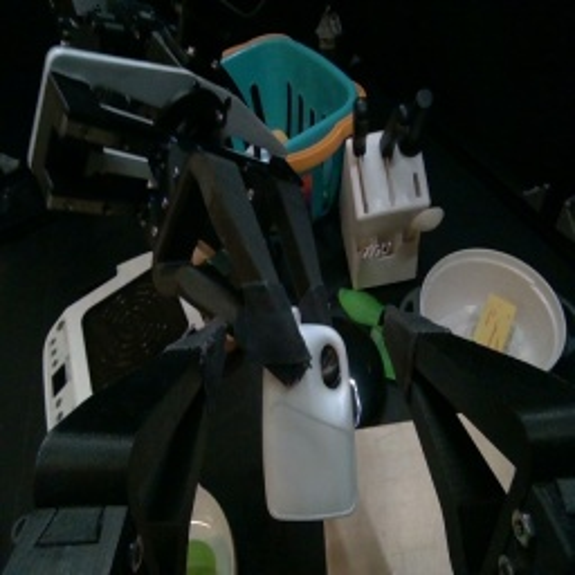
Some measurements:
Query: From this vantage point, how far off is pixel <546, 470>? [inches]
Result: 2.8 in
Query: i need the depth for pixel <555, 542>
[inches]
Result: 2.6 in
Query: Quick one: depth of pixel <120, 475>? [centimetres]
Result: 6.9 cm
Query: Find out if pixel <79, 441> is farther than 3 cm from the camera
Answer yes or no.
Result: yes
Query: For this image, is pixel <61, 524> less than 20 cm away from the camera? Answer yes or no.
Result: yes
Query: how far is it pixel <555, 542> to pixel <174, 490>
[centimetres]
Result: 9.3 cm
